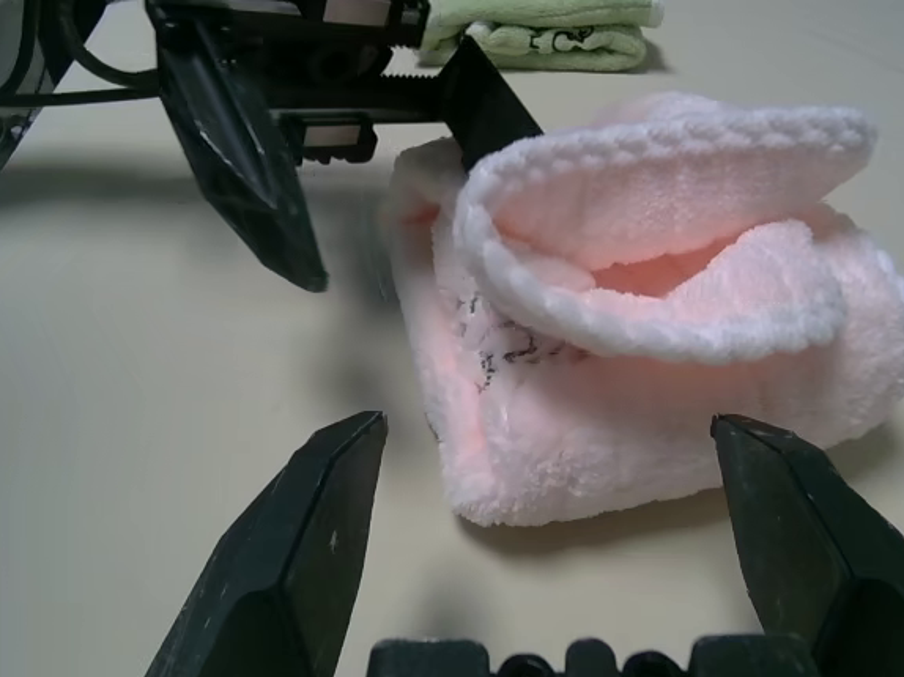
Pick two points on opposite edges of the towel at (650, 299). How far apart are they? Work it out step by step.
True size ≈ 13.7 cm
Edge pixels: (413, 350), (883, 250)
Size in the image = √((883 − 413)² + (350 − 250)²) = 481 px
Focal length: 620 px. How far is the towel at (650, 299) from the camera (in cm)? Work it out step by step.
Distance from the camera = focal length × true size ÷ size in the image = 620 × 13.7 ÷ 481 = 17.7 cm
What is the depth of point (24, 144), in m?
0.335
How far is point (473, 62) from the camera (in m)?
0.197
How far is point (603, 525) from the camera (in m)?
0.167
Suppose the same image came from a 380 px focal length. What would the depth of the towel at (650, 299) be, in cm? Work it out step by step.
Distance from the camera = focal length × true size ÷ size in the image = 380 × 13.7 ÷ 481 = 10.8 cm
